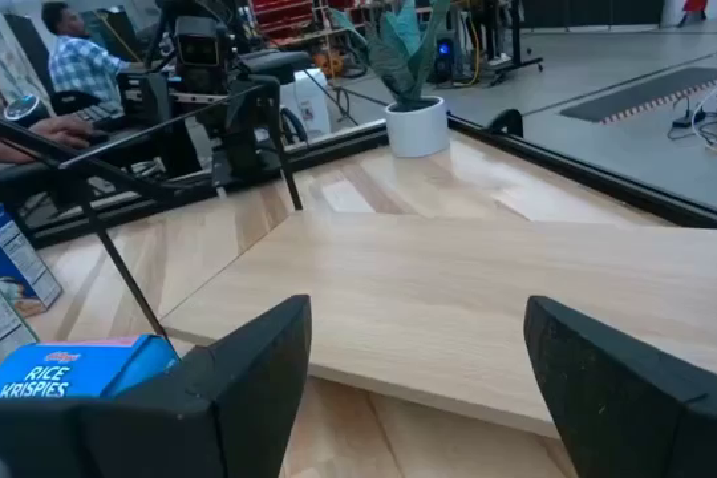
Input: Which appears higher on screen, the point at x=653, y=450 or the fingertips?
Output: the fingertips
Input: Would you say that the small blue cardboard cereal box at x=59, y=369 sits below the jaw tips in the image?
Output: yes
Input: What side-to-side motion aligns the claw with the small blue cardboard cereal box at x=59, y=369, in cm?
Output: left 14.9
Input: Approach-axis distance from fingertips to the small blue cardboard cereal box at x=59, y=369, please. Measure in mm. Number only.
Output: 56
